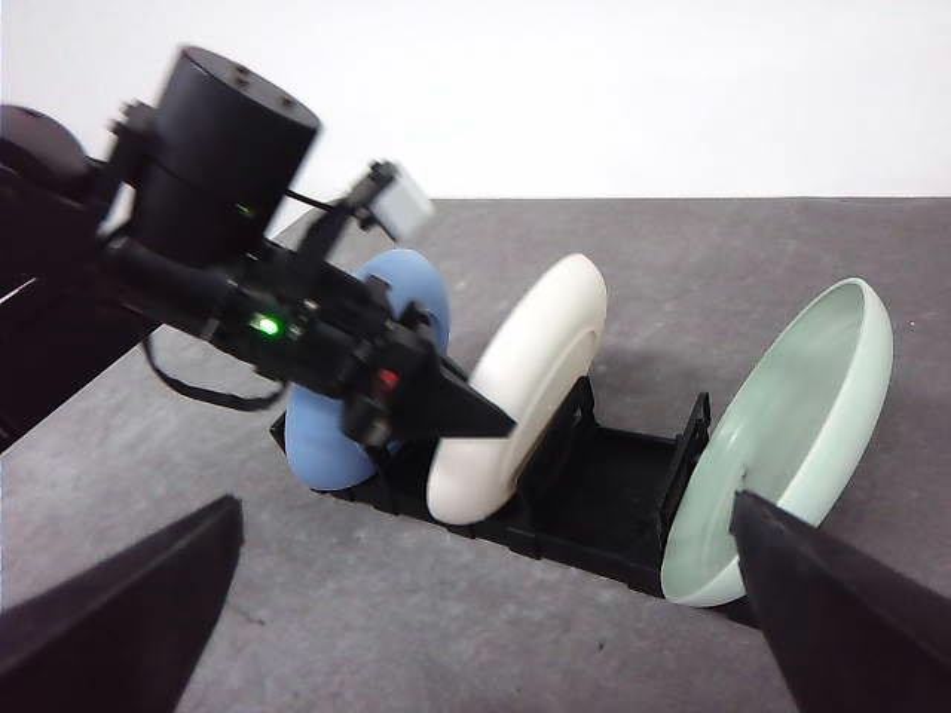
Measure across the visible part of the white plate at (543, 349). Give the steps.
Physical size ≈ 18.3 cm
Edge pixels: (439, 518), (594, 266)
Size in pixels = √((594 - 439)² + (518 - 266)²) = 296 px
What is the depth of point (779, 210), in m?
0.710
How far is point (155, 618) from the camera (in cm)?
8.7
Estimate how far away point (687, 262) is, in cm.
69.2
